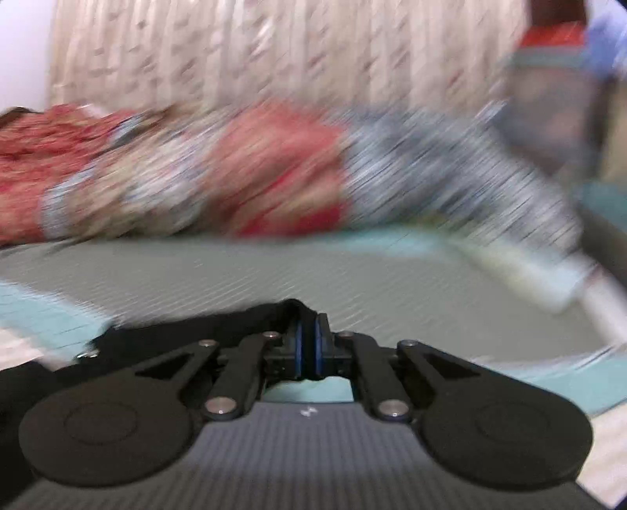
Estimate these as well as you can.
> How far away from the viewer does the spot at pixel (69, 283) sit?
Its depth is about 11.6 in.
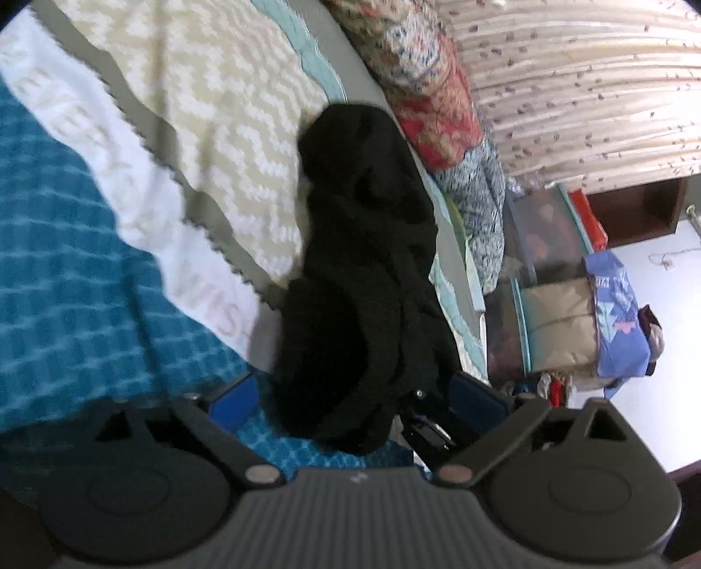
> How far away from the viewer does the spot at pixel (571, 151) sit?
Its depth is about 47.5 in.
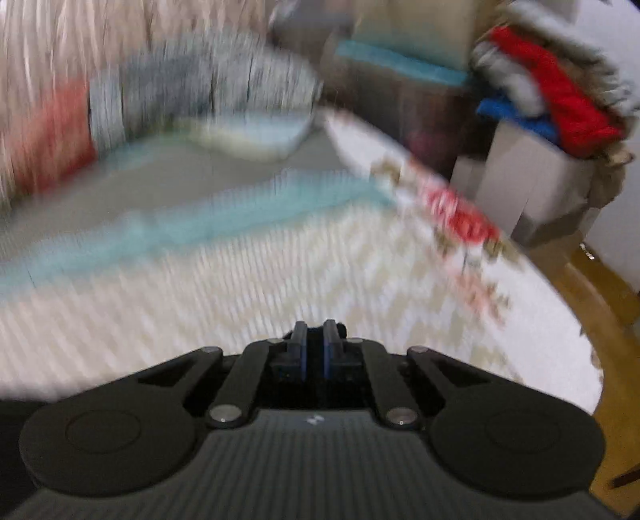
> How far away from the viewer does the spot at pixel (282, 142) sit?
Its depth is about 16.1 in.
